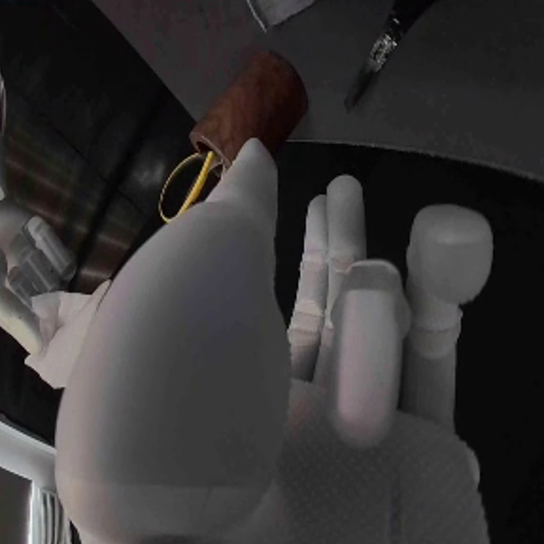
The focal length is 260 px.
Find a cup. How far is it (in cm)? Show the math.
Position in the image: (254, 106)
Opposite edges: (225, 92), (285, 141)
Size in the image = √((285 - 225)² + (141 - 92)²) = 77 px
Physical size ≈ 8.1 cm
Distance from the camera = focal length × physical size / size in the image = 260 × 8.1 / 77 = 27.4 cm
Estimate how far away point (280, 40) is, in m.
0.24
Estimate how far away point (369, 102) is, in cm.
23.4
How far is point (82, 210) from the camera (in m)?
0.98
